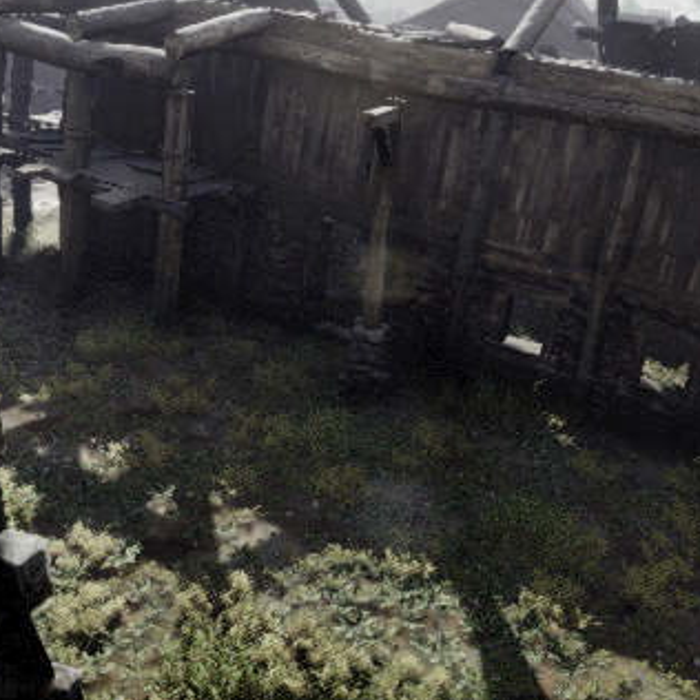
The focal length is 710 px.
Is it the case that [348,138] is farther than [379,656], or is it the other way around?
[348,138]

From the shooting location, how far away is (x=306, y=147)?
13.7 m

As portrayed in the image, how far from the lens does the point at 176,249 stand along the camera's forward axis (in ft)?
43.1

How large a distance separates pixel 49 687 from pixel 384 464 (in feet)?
22.9

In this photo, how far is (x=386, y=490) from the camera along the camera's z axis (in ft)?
32.0

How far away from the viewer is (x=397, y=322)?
44.9ft

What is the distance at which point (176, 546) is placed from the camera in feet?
27.5

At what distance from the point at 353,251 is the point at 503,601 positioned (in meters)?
13.8

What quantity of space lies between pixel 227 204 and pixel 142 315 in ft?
9.72

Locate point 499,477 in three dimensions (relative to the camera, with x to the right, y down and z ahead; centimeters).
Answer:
(222, 189, 1029)

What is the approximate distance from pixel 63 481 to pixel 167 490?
135 cm

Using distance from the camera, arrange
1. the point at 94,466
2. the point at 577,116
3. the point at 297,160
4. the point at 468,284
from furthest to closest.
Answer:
the point at 297,160 → the point at 468,284 → the point at 577,116 → the point at 94,466

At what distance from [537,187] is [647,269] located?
2.26 meters

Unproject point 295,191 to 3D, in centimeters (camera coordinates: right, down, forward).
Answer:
(-103, -306, 1400)

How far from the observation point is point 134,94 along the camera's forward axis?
50.3ft

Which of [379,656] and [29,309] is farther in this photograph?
[29,309]

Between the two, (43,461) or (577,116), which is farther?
(577,116)

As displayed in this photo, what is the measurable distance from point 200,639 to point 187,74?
30.4ft

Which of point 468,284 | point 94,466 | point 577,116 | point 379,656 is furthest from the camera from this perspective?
point 468,284

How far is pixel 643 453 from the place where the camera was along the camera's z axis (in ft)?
37.1

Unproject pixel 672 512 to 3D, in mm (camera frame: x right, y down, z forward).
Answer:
(4576, 2315, 9706)

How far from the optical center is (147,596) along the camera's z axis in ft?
25.0

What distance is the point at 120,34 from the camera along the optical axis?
15.0m
